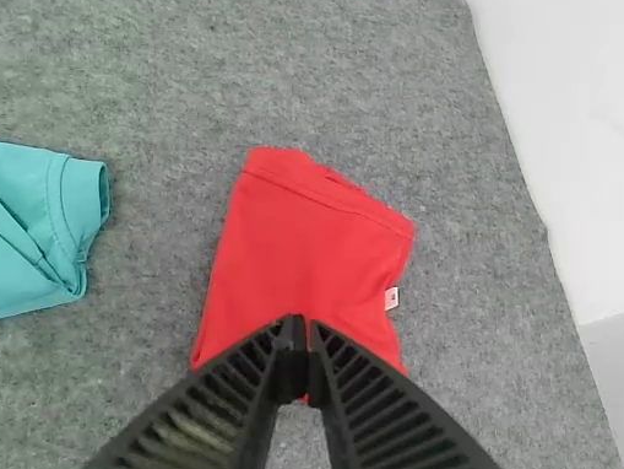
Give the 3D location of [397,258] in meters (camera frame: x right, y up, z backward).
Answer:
(0.060, -0.017, -0.388)

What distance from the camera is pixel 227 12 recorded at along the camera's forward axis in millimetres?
474

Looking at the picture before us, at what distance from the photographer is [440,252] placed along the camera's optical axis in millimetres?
475

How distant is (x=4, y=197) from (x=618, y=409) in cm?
51.7

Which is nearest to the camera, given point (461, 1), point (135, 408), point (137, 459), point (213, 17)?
point (137, 459)

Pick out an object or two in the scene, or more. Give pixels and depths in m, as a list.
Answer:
- folded red shirt [310, 254]: 0.369 m

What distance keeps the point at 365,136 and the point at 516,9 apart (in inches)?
10.00

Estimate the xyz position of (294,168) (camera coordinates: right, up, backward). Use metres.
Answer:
(-0.012, 0.046, -0.388)

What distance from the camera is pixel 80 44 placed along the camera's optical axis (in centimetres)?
40.4

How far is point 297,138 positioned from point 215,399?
1.207 feet

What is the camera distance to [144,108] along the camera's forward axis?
40.5 centimetres

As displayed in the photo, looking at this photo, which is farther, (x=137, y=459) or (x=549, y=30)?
(x=549, y=30)

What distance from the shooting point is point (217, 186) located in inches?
15.95

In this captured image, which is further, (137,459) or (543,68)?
(543,68)

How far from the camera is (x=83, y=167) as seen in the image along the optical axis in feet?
1.125

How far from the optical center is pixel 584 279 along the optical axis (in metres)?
0.526

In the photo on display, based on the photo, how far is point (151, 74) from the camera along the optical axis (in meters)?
0.418

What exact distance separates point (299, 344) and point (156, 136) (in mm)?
304
